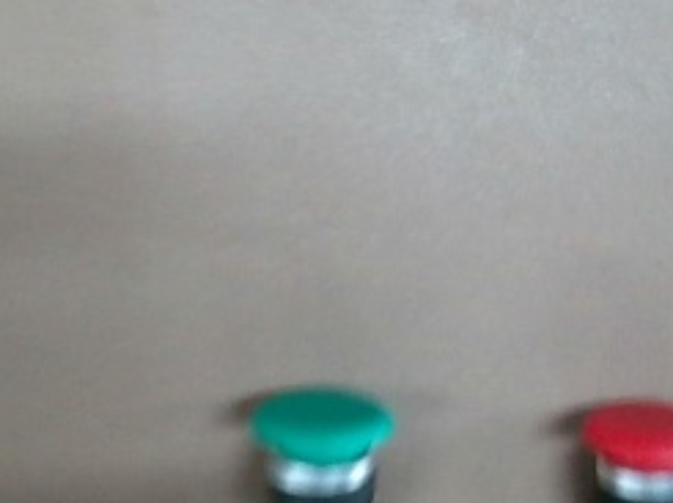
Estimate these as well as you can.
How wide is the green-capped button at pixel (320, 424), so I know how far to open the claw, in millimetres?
I'd estimate 38 millimetres.
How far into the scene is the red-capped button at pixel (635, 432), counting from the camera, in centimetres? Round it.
It's 30 centimetres away.
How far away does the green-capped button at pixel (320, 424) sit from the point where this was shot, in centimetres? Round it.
Maybe 28 centimetres.
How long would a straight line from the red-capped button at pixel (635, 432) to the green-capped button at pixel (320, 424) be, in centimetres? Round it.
Straight line: 9 centimetres.
